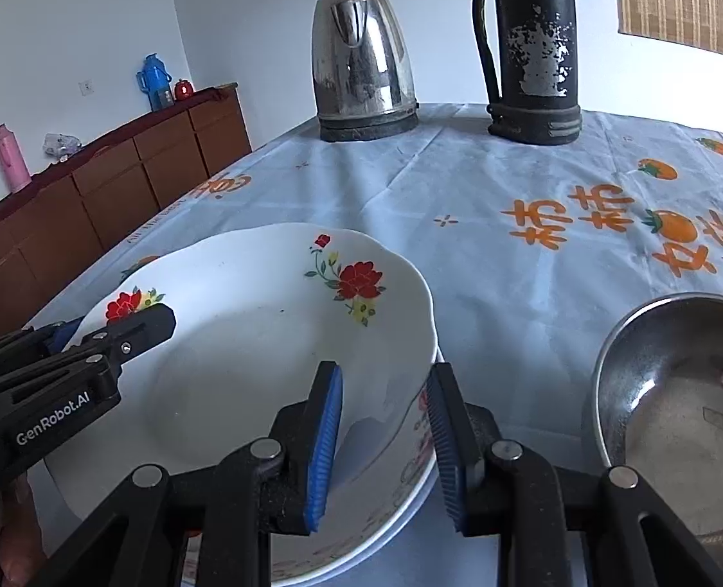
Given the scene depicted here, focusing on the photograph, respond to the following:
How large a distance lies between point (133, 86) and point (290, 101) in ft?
3.470

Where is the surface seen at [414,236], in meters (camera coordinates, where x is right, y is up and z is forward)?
(0.042, 0.045, 0.312)

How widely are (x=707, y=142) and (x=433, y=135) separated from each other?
463 mm

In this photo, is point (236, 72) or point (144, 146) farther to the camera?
point (236, 72)

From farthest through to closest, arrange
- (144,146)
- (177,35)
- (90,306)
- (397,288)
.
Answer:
(177,35)
(144,146)
(90,306)
(397,288)

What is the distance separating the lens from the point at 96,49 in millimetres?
1605

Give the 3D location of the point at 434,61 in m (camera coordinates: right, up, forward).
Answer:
(0.328, 1.068, 1.580)

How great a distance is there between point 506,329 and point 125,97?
2598 mm

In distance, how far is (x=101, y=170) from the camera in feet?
5.074

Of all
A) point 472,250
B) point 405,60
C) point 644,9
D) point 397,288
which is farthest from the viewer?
point 644,9

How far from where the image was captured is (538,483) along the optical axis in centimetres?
6.5

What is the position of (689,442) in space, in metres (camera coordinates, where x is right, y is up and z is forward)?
(0.142, -0.069, 0.119)

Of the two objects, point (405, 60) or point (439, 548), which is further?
point (405, 60)

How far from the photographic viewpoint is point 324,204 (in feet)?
1.269

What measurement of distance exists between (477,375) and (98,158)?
6.524 ft

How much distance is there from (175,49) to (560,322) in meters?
2.858

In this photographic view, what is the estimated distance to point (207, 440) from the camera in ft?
0.493

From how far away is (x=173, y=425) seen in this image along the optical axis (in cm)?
15.4

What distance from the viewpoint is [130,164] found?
5.520 ft

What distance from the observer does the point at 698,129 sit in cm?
46.2

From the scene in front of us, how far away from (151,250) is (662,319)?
434 millimetres

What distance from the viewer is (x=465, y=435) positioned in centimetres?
8.3

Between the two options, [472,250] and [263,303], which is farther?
[472,250]
